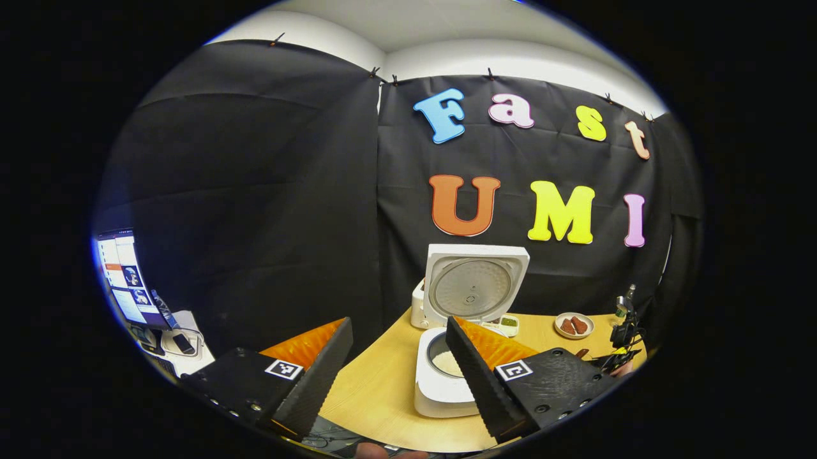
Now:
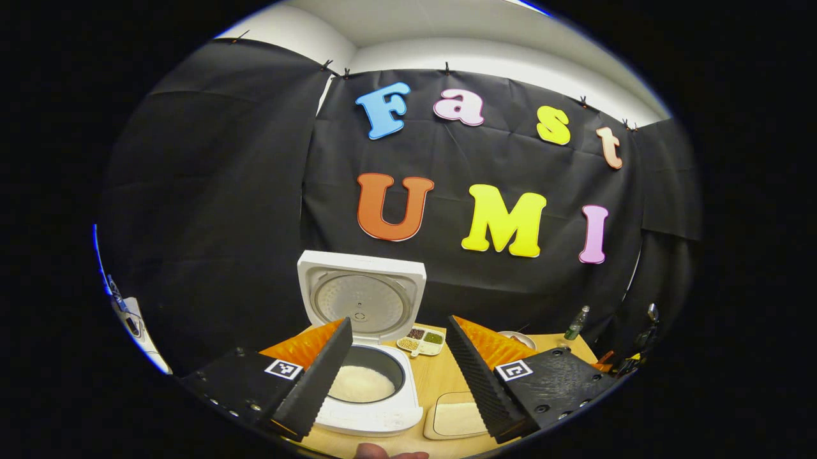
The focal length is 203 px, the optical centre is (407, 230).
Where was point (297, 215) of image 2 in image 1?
[373, 218]
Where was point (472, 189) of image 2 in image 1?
[533, 185]
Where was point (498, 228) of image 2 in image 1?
[558, 219]
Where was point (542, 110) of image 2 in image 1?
[579, 110]
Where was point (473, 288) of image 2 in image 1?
[540, 275]
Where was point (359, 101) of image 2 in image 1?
[416, 107]
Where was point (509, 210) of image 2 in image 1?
[565, 203]
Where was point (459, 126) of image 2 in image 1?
[513, 128]
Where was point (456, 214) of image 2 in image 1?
[521, 208]
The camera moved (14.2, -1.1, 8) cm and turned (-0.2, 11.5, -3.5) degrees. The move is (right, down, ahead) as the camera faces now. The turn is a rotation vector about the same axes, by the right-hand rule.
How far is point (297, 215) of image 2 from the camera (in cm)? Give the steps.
Match in image 1: (373, 218)
Lens distortion: too large to triangulate
Depth by eye: about 77.3 cm
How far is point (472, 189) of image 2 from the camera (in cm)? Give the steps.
Match in image 1: (533, 185)
Lens distortion: too large to triangulate
Depth by eye: about 72.9 cm
